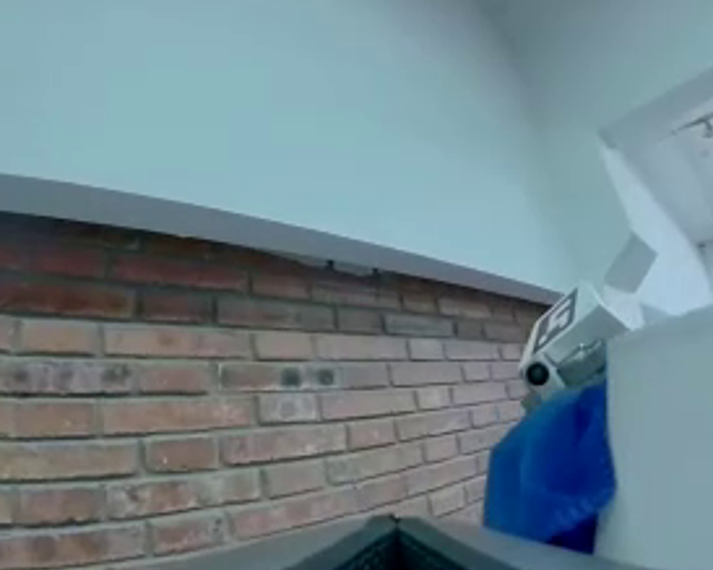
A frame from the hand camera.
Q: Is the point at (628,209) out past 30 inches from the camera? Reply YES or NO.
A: YES
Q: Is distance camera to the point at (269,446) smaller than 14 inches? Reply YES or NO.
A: NO
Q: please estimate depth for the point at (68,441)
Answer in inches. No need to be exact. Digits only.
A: 19
